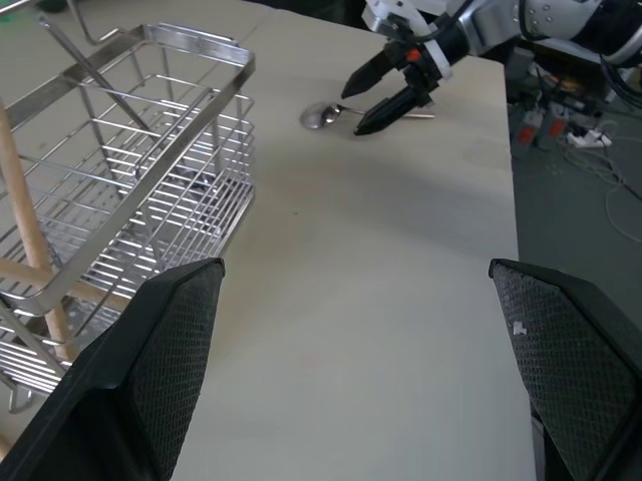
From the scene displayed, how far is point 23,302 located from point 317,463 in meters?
0.170

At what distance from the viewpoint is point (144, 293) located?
74mm

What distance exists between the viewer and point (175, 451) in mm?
72

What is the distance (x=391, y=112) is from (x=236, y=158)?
188 millimetres

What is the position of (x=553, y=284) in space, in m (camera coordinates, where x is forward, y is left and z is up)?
(0.075, -0.044, -0.008)

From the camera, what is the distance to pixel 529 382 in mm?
86

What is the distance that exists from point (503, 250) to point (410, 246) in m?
0.086

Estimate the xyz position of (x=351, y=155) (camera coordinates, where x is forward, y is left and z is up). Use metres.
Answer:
(0.415, -0.031, 0.090)

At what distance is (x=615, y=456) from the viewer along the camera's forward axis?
6.1 centimetres

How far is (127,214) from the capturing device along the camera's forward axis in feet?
0.591

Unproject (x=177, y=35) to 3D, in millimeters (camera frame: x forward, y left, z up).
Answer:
(262, 96, 138)

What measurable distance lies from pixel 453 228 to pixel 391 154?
112 mm

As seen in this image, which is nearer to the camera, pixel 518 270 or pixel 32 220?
pixel 518 270

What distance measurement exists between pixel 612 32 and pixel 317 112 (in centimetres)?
28.3

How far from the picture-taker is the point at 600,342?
63 millimetres

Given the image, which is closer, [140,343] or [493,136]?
[140,343]

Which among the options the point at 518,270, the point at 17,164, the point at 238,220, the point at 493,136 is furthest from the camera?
the point at 493,136

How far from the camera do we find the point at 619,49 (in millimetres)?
351

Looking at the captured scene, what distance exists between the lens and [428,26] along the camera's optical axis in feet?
1.244

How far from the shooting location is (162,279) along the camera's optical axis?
79 millimetres

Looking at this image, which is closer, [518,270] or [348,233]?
[518,270]

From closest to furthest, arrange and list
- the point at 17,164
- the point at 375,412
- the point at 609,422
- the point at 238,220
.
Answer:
the point at 609,422, the point at 17,164, the point at 375,412, the point at 238,220

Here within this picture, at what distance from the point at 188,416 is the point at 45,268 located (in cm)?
15.9
